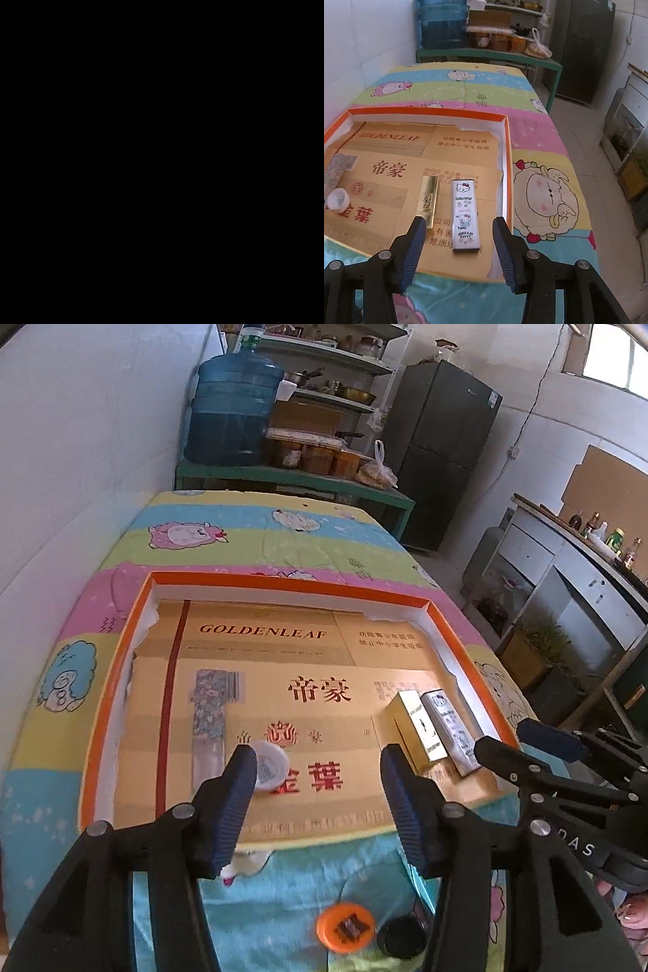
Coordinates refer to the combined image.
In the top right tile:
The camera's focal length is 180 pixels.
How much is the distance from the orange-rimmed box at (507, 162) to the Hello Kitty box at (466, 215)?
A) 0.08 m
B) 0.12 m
A) 0.08 m
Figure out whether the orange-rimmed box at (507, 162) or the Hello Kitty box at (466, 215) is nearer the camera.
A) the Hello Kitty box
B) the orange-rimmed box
A) the Hello Kitty box
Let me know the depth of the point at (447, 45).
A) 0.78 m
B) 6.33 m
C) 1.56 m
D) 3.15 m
A) 0.78 m
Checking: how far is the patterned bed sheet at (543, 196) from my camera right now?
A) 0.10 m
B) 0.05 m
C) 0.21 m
C) 0.21 m
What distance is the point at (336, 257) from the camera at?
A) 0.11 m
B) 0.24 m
A) 0.11 m
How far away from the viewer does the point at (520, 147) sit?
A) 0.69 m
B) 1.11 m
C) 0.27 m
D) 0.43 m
C) 0.27 m
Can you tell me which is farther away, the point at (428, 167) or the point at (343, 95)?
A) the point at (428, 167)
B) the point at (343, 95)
B) the point at (343, 95)
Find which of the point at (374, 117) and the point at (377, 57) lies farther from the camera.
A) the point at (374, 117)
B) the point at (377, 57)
B) the point at (377, 57)
